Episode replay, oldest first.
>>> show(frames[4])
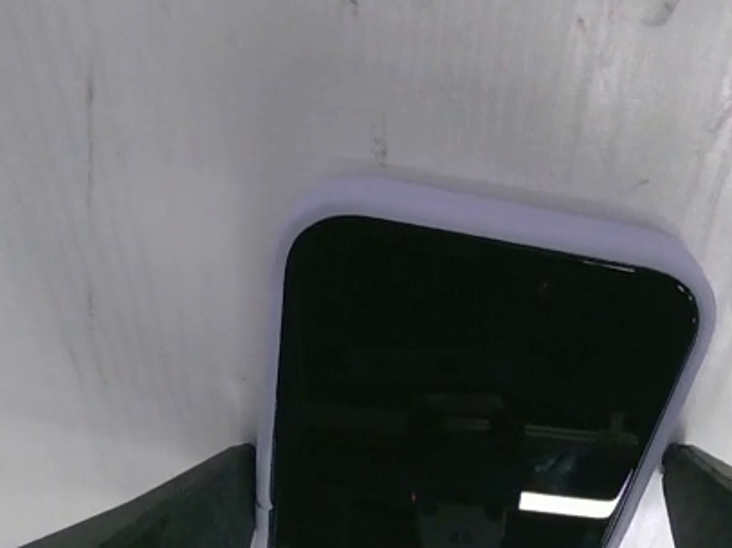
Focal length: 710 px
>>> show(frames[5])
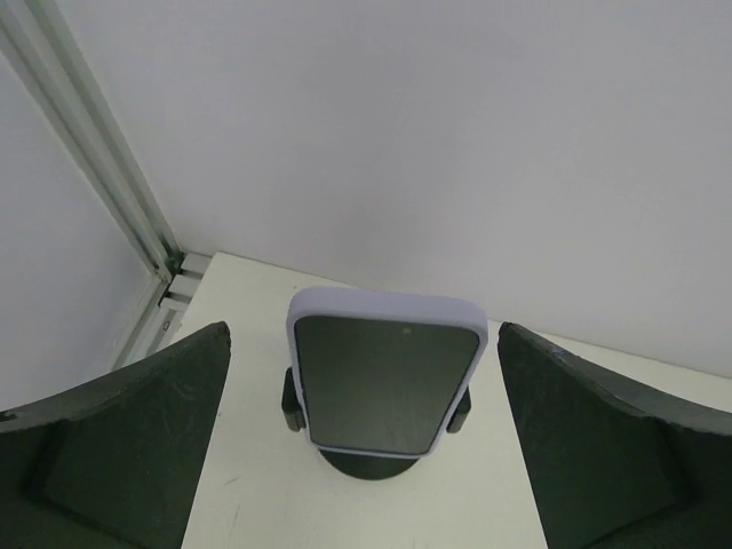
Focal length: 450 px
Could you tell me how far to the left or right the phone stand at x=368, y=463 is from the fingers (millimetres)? right 2
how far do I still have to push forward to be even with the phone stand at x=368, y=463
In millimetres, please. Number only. 38
